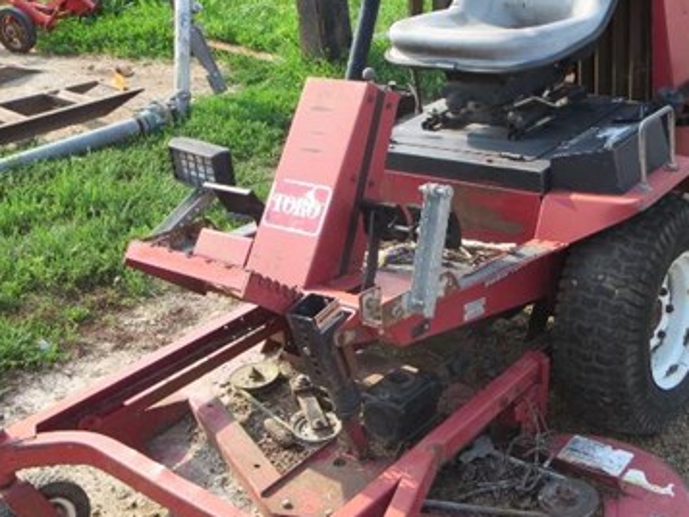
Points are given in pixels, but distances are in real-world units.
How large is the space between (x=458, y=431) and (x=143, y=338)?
5.57 feet

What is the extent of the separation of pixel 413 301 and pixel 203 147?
3.00 ft

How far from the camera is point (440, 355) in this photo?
133 inches

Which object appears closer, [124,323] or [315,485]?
[315,485]

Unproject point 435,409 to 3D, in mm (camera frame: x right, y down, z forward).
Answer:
(238, 396, 2762)

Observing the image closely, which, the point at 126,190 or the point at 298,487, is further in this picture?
the point at 126,190

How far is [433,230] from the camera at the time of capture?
2.41 metres

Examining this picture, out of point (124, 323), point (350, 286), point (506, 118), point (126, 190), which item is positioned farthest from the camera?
point (126, 190)

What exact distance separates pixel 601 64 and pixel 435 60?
34.0 inches

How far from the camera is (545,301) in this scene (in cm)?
317

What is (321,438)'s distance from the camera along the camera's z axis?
287cm

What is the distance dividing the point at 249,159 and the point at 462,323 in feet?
9.47

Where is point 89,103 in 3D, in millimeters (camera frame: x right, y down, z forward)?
(-1409, -869, 6115)

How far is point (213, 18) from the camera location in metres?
7.95

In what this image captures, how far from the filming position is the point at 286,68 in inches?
266

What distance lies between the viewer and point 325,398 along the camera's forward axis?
10.0ft

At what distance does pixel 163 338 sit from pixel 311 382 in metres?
1.04

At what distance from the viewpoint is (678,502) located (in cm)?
252

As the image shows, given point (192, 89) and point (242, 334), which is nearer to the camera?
point (242, 334)

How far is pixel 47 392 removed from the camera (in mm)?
3631

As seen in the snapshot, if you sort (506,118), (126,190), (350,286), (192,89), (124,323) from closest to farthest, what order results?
1. (350,286)
2. (506,118)
3. (124,323)
4. (126,190)
5. (192,89)

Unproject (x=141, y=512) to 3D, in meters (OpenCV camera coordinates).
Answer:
(-0.56, 0.71, 3.04)

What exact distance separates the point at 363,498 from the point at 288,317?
448 millimetres
